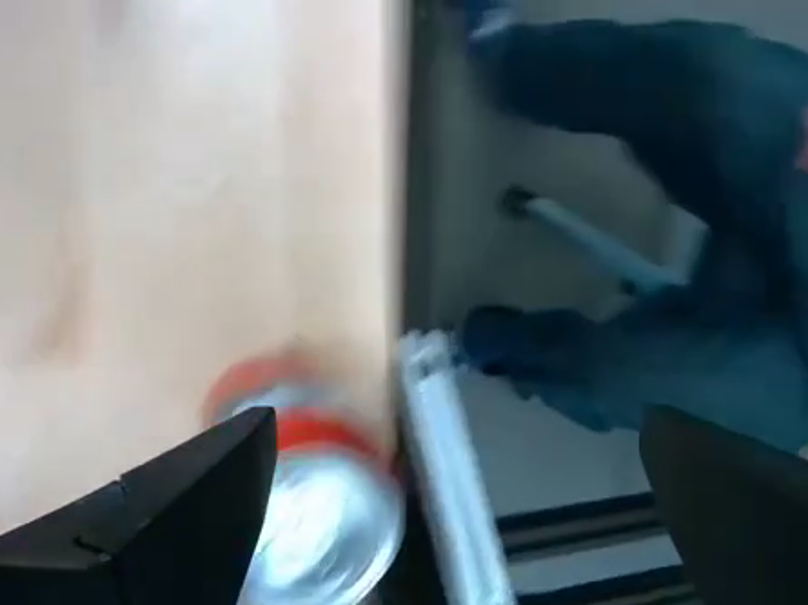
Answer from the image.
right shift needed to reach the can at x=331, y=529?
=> No
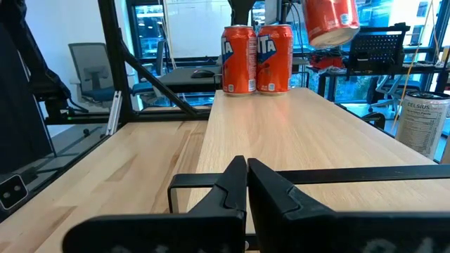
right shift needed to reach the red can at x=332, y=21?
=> Yes
